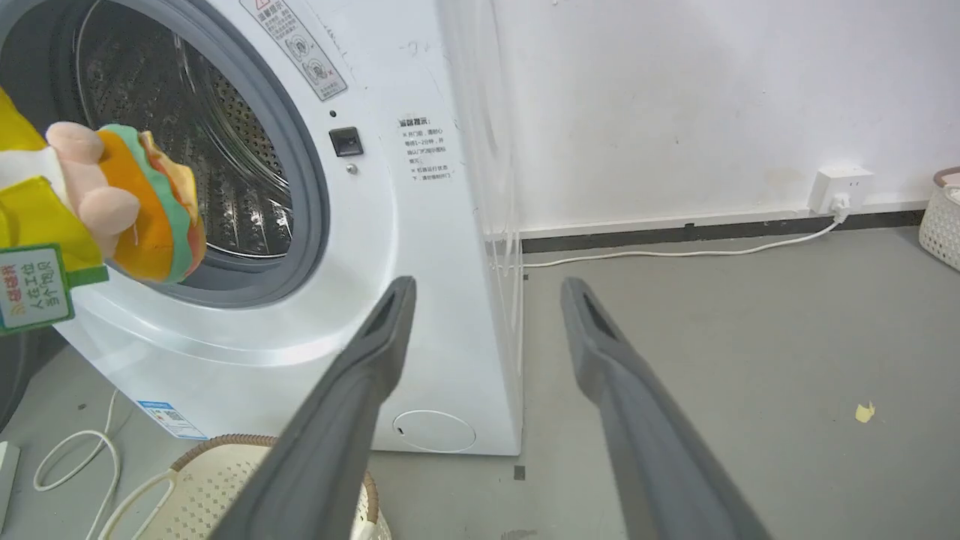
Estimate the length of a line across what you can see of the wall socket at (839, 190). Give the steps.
True span ≈ 10.9 cm
Opposite edges: (812, 191), (869, 189)
Apparent span = √((869 - 812)² + (191 - 189)²) = 57 px
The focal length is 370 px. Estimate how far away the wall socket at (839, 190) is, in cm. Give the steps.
Distance = focal length · true span / apparent span = 370 · 10.9 / 57 = 70.8 cm
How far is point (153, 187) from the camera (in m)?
0.27
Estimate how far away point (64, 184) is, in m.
0.23
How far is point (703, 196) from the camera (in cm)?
80.2
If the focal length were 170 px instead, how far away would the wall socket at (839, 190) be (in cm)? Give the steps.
Distance = focal length · true span / apparent span = 170 · 10.9 / 57 = 32.5 cm
